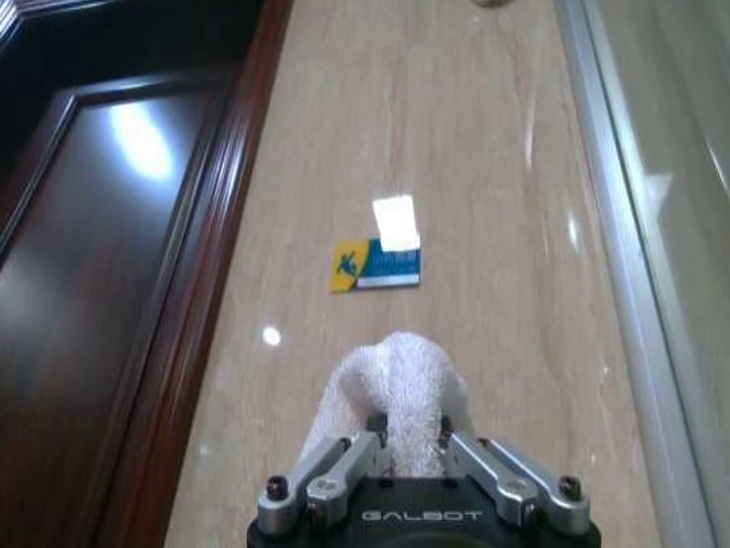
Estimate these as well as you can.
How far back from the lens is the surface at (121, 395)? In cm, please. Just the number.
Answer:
71.0
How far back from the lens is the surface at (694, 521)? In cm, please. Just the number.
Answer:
35.4
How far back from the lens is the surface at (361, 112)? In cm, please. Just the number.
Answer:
72.5
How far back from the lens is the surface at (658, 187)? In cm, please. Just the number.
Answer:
47.1
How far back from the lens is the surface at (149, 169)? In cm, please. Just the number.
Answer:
95.0
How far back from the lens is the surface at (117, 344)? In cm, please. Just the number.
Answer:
75.9
